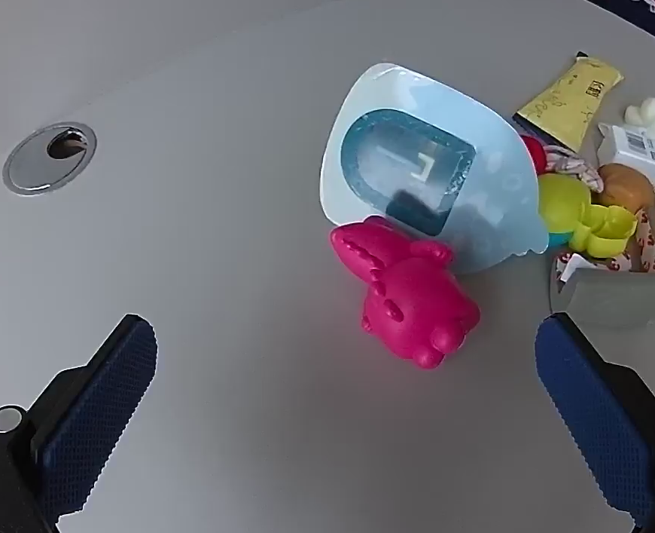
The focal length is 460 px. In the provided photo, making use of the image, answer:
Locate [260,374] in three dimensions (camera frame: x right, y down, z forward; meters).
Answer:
(-0.026, 0.042, 0.176)

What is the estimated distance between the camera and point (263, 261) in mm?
207

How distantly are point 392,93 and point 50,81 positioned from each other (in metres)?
0.216

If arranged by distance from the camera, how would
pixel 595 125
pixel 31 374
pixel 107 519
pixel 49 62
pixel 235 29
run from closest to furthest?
pixel 107 519
pixel 31 374
pixel 49 62
pixel 595 125
pixel 235 29

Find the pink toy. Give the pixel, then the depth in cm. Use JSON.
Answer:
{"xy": [410, 297], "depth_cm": 15.9}

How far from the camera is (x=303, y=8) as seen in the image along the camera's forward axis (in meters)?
0.353

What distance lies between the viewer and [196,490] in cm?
14.8

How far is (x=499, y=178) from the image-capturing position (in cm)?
17.7

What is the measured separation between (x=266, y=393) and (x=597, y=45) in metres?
0.433

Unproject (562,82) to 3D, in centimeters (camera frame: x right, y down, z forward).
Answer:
(17.0, -12.8, 28.4)

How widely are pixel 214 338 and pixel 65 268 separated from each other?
84 millimetres

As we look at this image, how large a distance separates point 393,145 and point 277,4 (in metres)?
0.221

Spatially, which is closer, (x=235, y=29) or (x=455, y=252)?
(x=455, y=252)

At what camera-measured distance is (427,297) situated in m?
0.159

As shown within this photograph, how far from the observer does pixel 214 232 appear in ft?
0.705

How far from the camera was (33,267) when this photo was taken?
0.645 ft

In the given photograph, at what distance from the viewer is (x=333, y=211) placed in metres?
0.219

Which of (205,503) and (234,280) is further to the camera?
(234,280)
